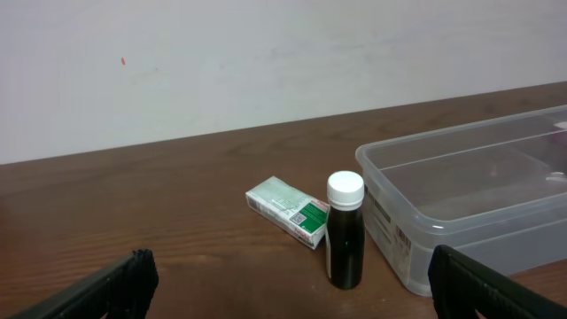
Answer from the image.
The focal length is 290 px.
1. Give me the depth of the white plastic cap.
about 22.8 cm
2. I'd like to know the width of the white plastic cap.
about 2.8 cm
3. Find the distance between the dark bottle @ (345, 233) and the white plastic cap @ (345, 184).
about 4.3 cm
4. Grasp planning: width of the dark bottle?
about 3.2 cm
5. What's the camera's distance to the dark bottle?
about 24.0 cm
